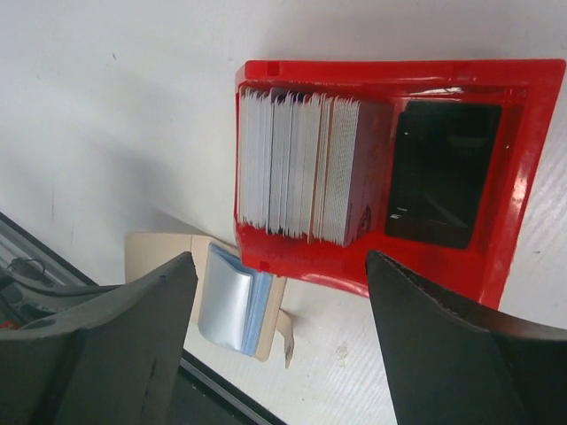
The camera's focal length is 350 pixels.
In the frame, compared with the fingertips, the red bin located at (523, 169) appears higher.
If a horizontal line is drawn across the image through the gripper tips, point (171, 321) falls below it.
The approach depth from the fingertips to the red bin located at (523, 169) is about 3 cm.
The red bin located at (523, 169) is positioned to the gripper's right.
